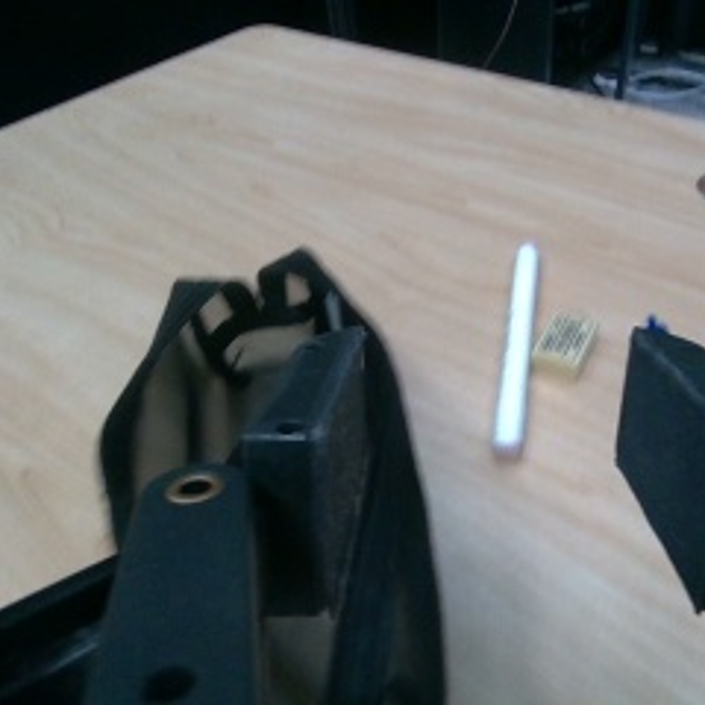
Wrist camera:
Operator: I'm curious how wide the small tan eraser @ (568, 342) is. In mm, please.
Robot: About 24 mm across.
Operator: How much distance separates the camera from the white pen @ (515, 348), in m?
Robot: Somewhere near 0.301 m.
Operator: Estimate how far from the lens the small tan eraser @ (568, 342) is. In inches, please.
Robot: Approximately 11.8 in.
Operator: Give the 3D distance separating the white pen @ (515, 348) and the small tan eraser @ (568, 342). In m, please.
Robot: Close to 0.025 m.
